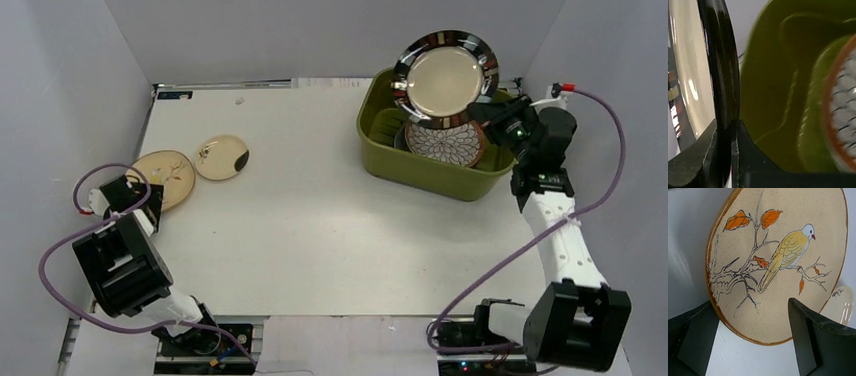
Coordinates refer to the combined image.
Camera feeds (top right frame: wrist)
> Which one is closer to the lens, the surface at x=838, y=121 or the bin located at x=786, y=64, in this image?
the surface at x=838, y=121
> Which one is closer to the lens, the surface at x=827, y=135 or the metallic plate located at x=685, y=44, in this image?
the metallic plate located at x=685, y=44
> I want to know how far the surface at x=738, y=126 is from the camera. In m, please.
0.13 m
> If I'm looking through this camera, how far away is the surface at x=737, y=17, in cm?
66 cm
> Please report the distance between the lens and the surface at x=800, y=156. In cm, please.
45 cm
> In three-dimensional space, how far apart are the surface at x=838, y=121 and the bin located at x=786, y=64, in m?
0.17 m
